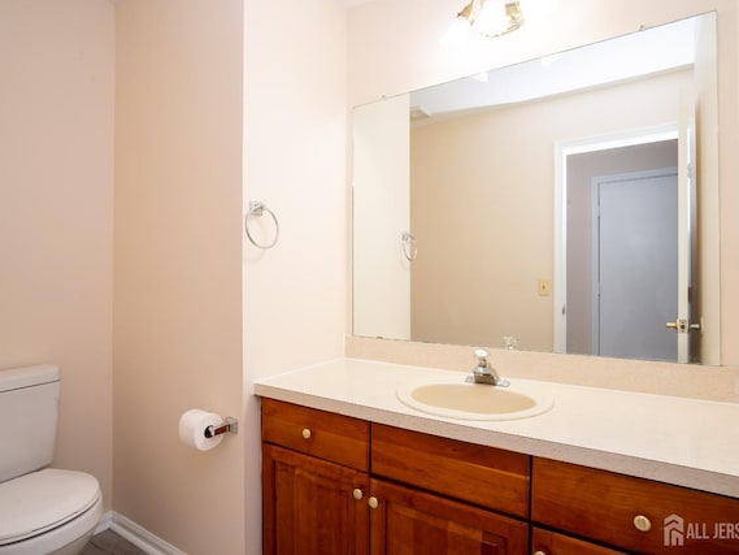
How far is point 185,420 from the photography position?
143cm

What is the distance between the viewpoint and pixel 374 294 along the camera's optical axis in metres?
1.82

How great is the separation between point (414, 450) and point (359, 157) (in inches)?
50.6

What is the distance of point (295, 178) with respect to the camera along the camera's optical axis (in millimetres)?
1599

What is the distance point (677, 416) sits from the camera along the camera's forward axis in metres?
1.03

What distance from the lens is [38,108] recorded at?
1.76 meters

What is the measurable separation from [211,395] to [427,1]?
1787mm

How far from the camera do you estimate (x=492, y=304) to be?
155cm

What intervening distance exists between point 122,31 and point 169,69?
0.53 m

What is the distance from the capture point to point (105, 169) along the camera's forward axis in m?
1.97

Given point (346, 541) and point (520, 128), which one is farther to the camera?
point (520, 128)

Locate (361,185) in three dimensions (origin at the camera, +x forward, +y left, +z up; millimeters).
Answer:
(1839, 34, 428)

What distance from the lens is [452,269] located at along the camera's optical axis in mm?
1655

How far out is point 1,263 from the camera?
167cm

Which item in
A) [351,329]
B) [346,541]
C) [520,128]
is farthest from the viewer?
[351,329]

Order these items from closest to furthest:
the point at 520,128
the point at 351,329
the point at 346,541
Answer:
the point at 346,541, the point at 520,128, the point at 351,329

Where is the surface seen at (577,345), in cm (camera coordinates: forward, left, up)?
(135, -73, -24)

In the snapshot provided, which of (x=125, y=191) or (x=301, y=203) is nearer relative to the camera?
(x=301, y=203)

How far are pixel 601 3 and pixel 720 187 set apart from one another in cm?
73

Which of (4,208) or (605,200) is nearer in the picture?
(605,200)

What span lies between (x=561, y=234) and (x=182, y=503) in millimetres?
1837

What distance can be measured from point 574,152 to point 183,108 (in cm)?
151

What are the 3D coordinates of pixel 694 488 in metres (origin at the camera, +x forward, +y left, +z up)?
(0.74, -0.63, -0.41)
